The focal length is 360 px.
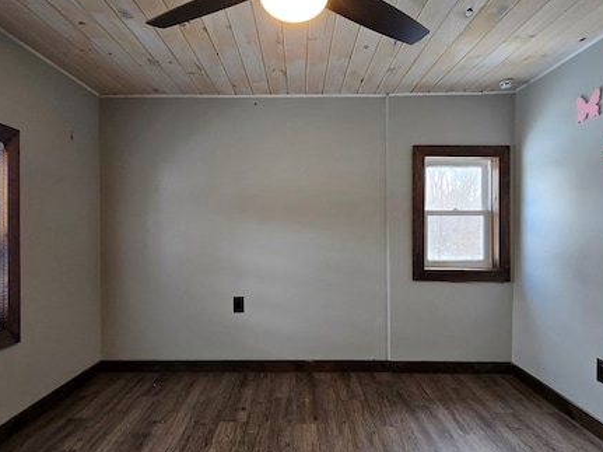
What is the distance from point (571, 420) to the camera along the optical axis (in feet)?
7.69

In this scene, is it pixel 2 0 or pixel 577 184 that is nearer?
pixel 2 0

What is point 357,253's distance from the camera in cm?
306

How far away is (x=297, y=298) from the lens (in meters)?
3.03

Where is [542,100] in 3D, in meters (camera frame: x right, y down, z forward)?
(1.75, -0.92, 2.74)

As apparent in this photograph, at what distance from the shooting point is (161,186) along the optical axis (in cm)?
299

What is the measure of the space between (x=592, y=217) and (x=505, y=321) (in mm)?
1153

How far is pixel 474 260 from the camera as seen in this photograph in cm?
313

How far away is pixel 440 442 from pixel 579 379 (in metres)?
1.02

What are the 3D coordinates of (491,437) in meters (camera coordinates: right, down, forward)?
(1.11, 1.25, 2.16)

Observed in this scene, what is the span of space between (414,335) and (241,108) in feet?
7.84

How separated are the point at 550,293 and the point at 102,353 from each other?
3.50 metres

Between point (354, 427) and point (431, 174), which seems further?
point (431, 174)

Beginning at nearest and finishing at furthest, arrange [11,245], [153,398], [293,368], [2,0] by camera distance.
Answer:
[2,0] < [11,245] < [153,398] < [293,368]

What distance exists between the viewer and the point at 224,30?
76.9 inches

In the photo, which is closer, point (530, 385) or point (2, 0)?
point (2, 0)

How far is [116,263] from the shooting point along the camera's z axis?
2.97m

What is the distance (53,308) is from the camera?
2.39m

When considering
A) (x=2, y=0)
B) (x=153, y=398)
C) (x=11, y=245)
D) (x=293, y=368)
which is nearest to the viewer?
(x=2, y=0)

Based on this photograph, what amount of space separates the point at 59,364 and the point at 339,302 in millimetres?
2124

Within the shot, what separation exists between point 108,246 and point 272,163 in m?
1.55

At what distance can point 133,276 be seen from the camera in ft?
9.78

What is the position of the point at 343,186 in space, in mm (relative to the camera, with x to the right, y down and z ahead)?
(342, -327, 3062)
